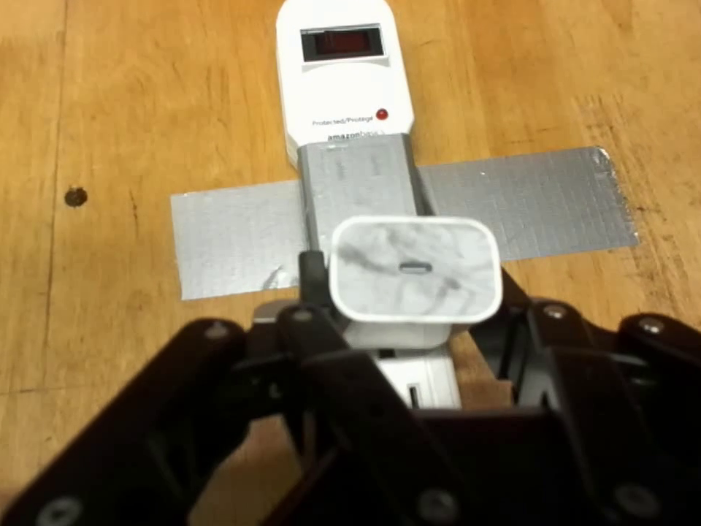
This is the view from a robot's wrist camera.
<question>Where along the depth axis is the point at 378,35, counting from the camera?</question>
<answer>Maybe 21.9 cm.</answer>
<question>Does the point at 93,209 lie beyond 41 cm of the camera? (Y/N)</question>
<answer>N</answer>
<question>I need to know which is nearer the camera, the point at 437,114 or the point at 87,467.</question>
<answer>The point at 87,467.</answer>
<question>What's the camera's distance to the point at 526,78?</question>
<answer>Depth: 25.6 cm.</answer>
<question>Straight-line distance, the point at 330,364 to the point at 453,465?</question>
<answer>It's about 3.2 cm.</answer>
